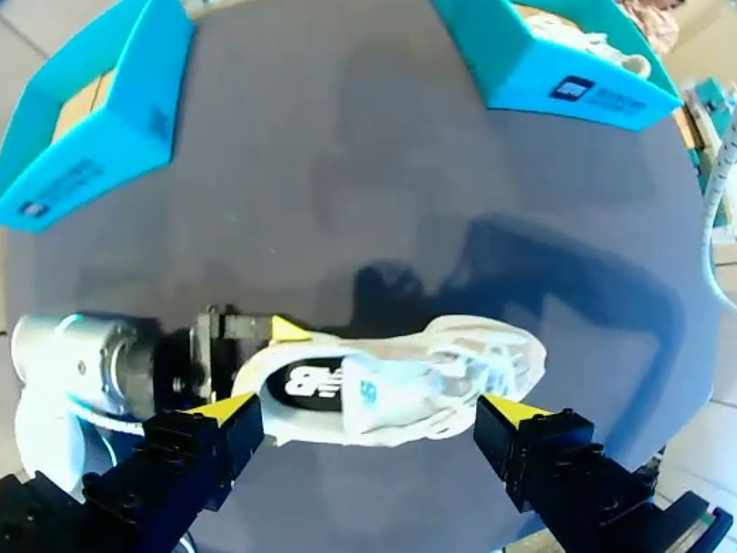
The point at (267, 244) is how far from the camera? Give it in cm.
29.9 cm

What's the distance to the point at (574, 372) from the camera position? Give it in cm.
30.7 cm

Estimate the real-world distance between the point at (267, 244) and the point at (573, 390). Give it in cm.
41.8 cm

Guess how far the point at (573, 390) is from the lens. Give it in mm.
305 mm

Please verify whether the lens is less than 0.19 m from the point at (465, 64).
no

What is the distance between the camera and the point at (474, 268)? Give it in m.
0.308 m

